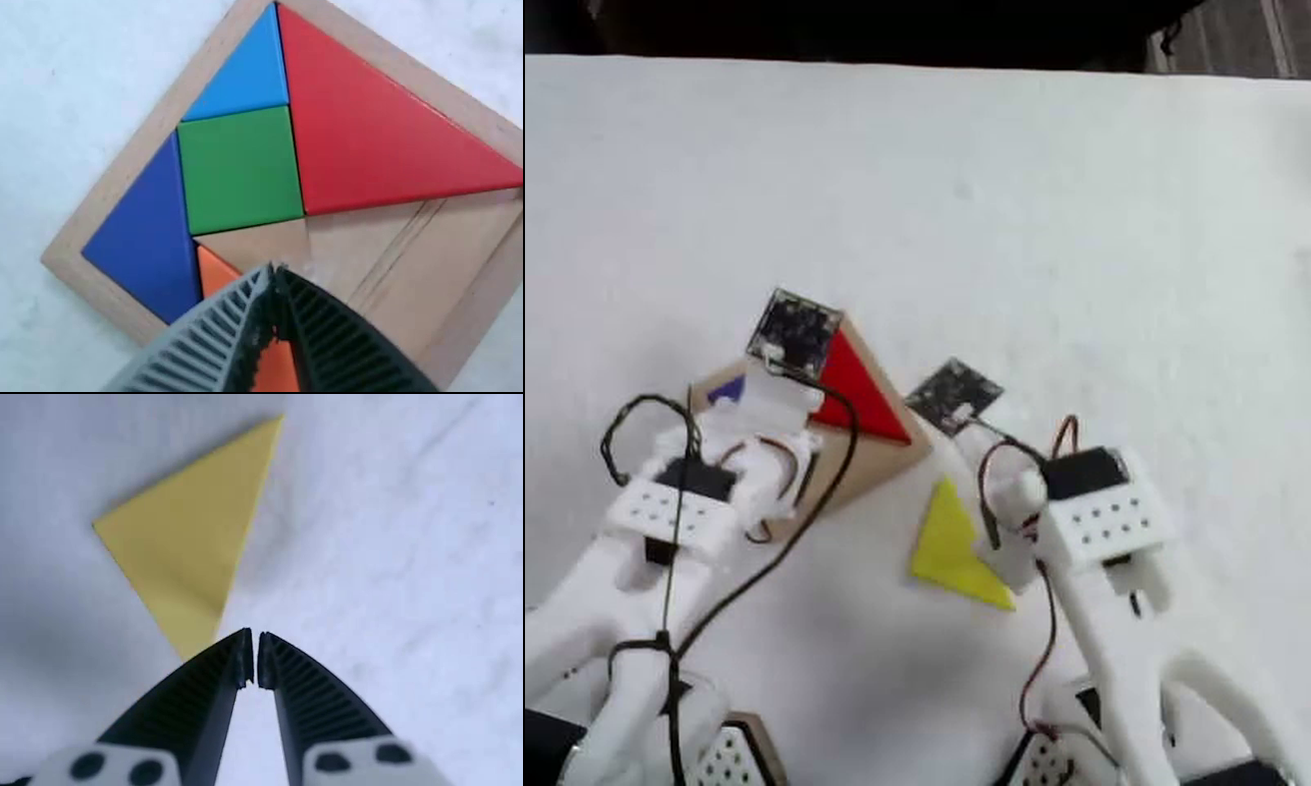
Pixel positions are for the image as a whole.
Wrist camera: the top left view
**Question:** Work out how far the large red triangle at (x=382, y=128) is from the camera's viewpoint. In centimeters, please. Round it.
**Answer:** ~14cm

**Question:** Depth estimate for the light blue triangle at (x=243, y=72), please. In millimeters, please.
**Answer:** ~144mm

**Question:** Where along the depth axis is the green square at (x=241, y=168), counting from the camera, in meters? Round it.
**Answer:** ~0.14m

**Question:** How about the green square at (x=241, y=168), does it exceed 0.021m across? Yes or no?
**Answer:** yes

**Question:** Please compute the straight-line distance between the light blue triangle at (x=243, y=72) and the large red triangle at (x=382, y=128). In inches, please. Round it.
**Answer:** ~2in

